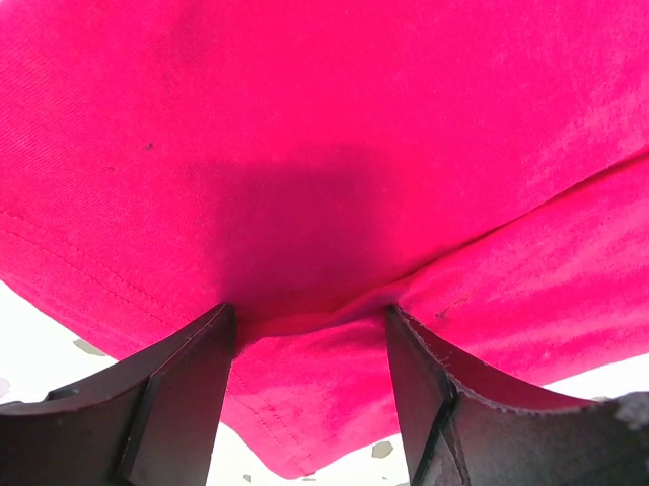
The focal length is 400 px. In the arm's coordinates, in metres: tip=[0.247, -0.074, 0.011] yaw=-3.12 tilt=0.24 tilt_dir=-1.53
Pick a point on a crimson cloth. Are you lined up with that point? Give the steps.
Crimson cloth: at (311, 164)
Where the gripper would land: (309, 311)
Gap right in the picture ≈ 0.001 m
Gap up in the picture ≈ 0.058 m
Picture right, in the arm's axes = (cos(yaw), sin(yaw)) = (cos(-3.12), sin(-3.12)) = (-1.000, -0.022)
Picture up, in the arm's axes = (-sin(yaw), cos(yaw)) = (0.022, -1.000)
Move = gap right · picture right + gap up · picture up = 0.001 · (-1.000, -0.022) + 0.058 · (0.022, -1.000) = (0.000, -0.058) m
Target = tip + move = (0.247, -0.074) + (0.000, -0.058) = (0.247, -0.132) m
Length of the move = √(0.000² + (-0.058)²) = 0.058 m
Lined up (within 0.02 m)? 0.058 ≥ 0.02, so no
